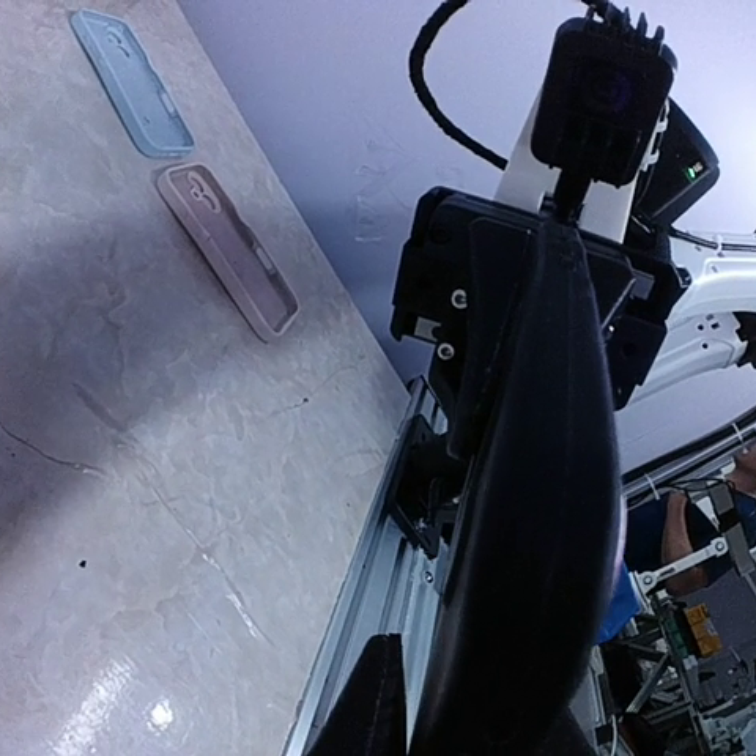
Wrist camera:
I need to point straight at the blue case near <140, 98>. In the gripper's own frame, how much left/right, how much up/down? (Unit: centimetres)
It's 22.8 cm to the left and 12.8 cm up in the gripper's frame.
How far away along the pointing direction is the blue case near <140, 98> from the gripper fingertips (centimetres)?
About 34.8 cm.
